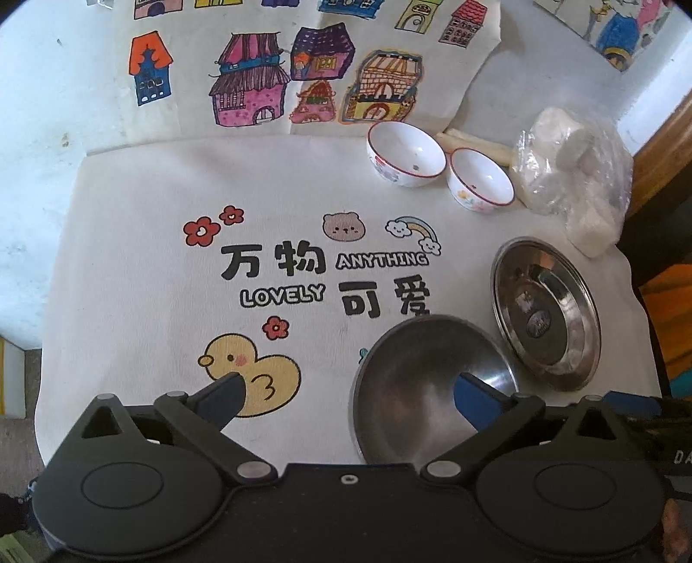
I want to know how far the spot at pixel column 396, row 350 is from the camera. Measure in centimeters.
Around 19.8 cm
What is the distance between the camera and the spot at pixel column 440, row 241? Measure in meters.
Around 0.315 m
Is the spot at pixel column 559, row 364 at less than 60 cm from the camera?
Yes
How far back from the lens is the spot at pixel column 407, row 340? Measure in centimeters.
Around 20.1 cm
